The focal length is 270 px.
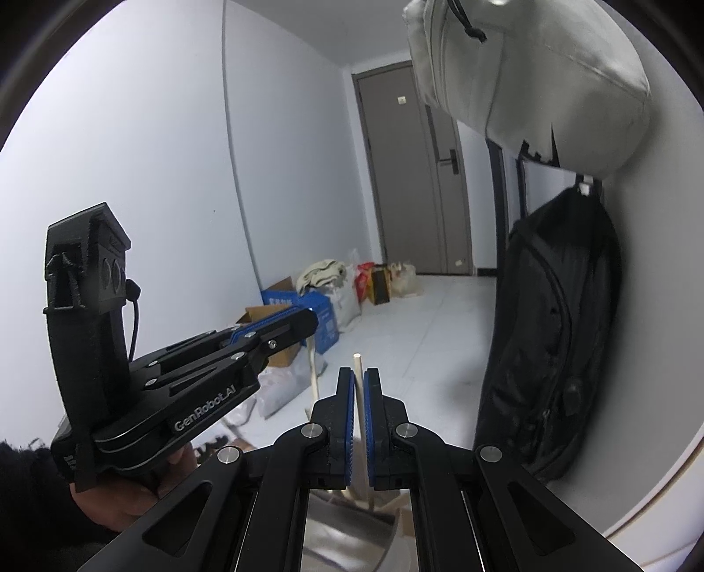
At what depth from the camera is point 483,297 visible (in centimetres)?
174.7

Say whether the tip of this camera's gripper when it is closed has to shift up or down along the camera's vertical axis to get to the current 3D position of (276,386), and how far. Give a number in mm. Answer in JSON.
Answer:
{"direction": "down", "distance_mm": 291}

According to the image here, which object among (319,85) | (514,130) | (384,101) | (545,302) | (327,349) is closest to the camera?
(514,130)

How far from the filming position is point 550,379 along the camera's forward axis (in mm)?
208

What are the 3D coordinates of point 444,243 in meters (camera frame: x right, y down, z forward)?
(0.734, -0.534, 2.224)

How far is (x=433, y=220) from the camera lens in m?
2.19

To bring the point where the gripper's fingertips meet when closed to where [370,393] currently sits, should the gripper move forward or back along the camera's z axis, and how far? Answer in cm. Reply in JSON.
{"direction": "back", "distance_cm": 3.3}

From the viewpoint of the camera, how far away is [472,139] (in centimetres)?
172.0

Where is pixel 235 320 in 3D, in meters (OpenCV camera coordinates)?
(-0.590, 0.074, 1.194)

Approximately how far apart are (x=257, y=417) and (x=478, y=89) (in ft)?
3.89

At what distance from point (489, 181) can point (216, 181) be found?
6.227ft

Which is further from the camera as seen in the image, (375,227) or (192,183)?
(375,227)

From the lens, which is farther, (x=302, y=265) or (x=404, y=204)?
(x=404, y=204)

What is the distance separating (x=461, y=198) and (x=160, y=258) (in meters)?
2.09

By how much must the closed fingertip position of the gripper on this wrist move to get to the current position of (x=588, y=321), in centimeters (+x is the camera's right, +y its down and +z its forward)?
(21.5, -2.1, 5.8)

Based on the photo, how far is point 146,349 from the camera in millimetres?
799

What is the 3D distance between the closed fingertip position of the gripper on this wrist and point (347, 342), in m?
1.38

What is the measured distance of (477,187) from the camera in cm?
188.0

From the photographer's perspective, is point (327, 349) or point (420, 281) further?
point (420, 281)

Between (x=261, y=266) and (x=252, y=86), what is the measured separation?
3.598ft

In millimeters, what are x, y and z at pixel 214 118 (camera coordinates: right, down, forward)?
(-701, -903, 935)

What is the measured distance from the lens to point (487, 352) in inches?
46.29

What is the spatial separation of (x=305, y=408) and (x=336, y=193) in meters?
1.55

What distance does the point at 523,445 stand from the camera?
262 millimetres

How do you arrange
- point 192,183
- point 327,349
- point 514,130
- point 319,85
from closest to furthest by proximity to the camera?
point 514,130 < point 192,183 < point 327,349 < point 319,85

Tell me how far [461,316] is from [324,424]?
5.241ft

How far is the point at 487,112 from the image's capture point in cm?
17.3
